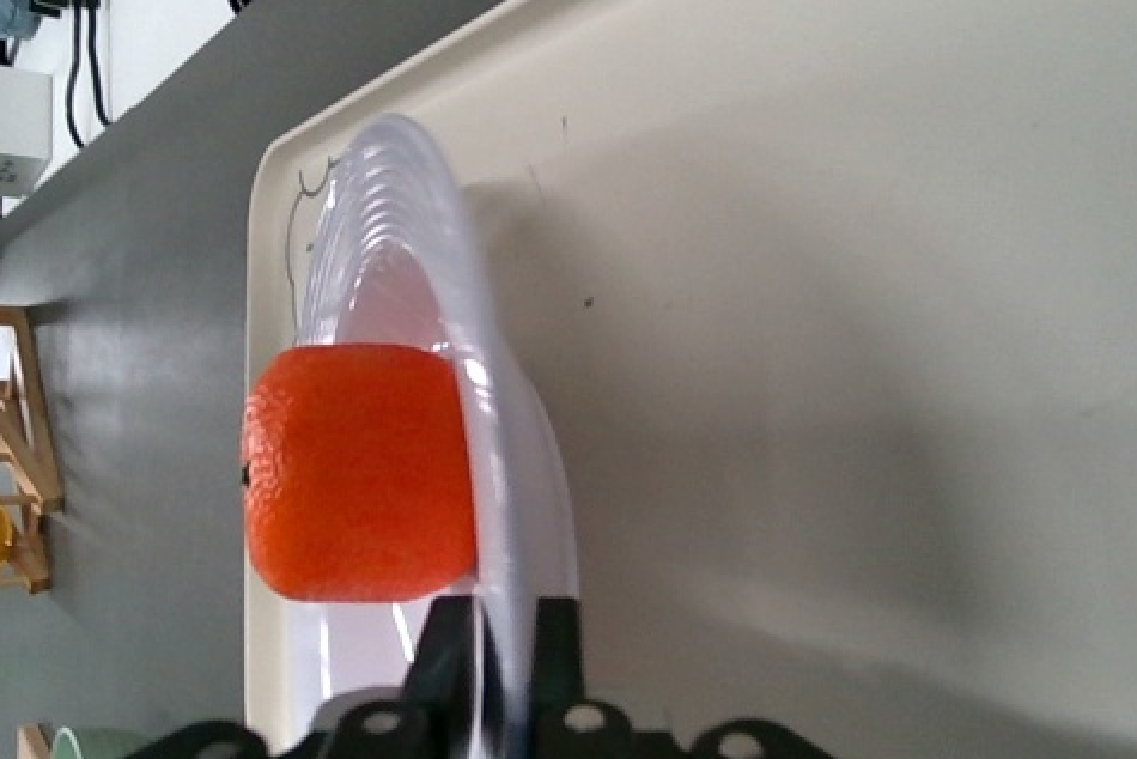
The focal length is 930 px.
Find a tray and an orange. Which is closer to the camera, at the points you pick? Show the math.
Tray: pixel (920, 238), depth: about 16.5 cm
Orange: pixel (362, 475), depth: about 19.8 cm
Compare the depths: 16.5 < 19.8
Closer: tray
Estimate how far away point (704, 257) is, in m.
0.21
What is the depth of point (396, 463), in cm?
19.9
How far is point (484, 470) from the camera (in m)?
0.15
